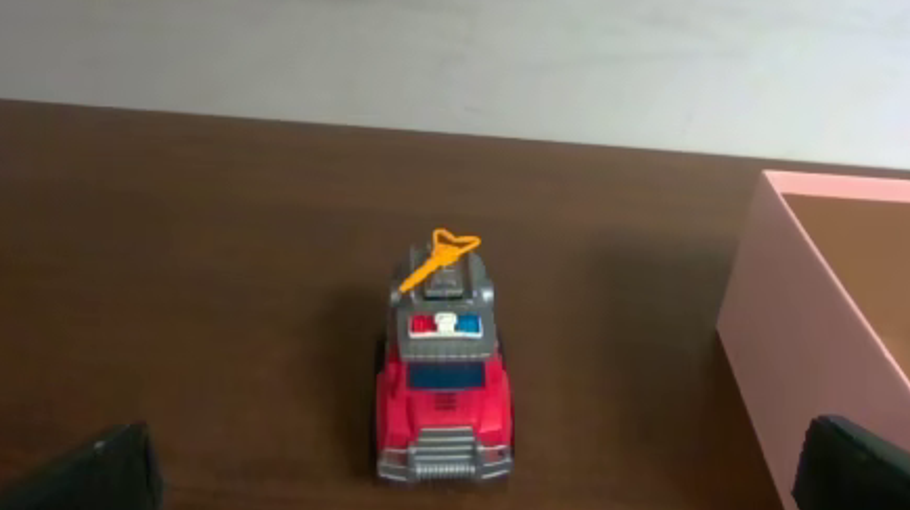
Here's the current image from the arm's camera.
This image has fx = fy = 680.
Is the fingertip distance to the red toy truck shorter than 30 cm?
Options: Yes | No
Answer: Yes
